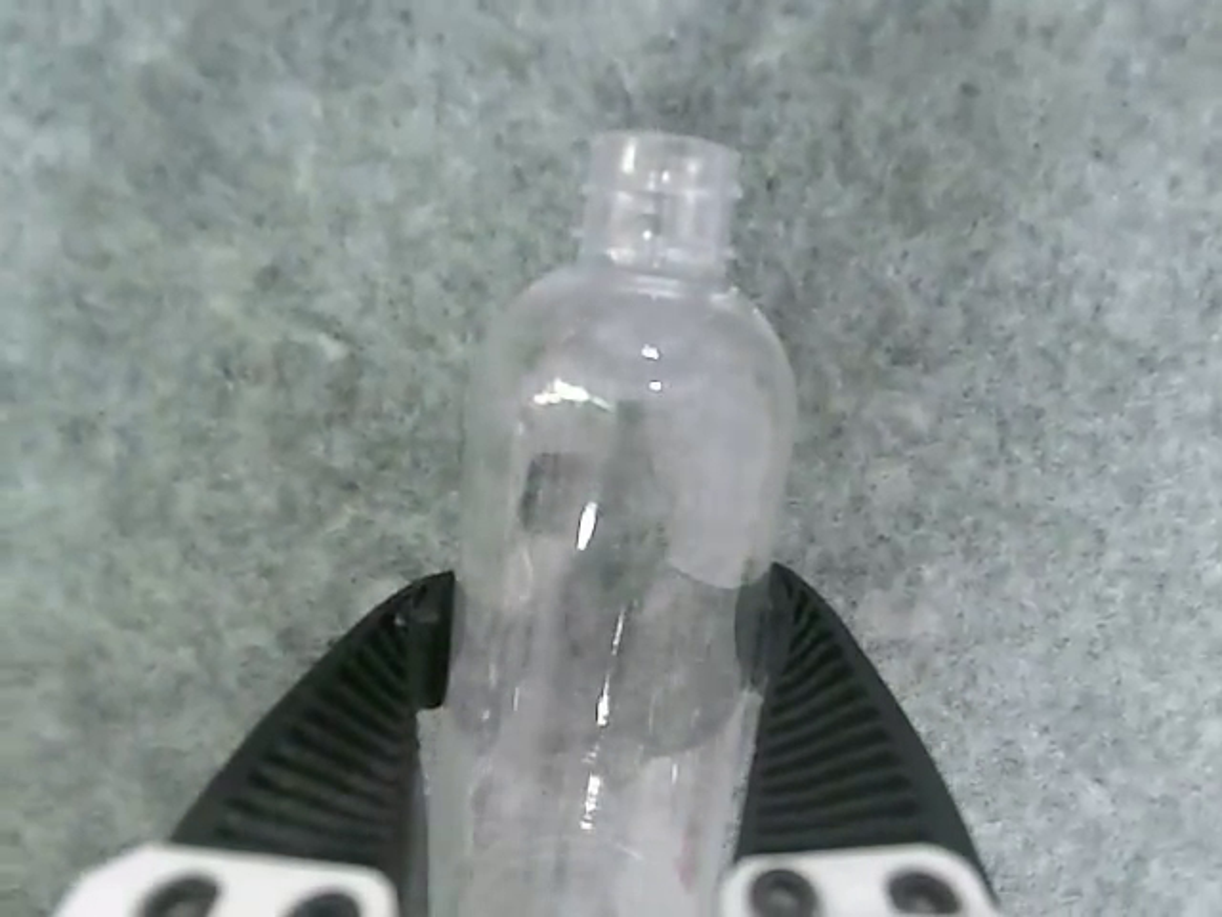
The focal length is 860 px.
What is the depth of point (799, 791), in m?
0.090
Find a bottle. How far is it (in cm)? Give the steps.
Pixel: (631, 409)
Opposite edges: (462, 516), (770, 547)
Size in pixels = √((770 − 462)² + (547 − 516)²) = 310 px
Actual size ≈ 4.7 cm
Depth = focal length × actual size ÷ size in pixels = 860 × 4.7 ÷ 310 = 13.0 cm
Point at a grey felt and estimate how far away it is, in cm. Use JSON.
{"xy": [273, 205], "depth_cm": 11.6}
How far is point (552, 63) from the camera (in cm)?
11.8
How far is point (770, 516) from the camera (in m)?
0.133
